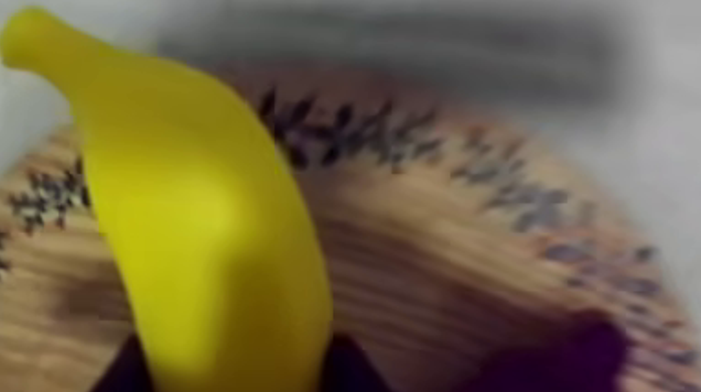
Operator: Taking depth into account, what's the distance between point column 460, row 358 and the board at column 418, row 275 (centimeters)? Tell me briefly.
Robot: 3.0 cm
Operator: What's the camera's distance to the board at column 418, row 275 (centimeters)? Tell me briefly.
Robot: About 21.9 cm.
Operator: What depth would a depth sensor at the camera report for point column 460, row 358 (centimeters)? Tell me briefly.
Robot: 21.9 cm, roughly.
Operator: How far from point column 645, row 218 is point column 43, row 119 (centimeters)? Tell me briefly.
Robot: Best guess: 21.1 cm.
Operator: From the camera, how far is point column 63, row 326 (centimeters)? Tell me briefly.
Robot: 23.3 cm from the camera.
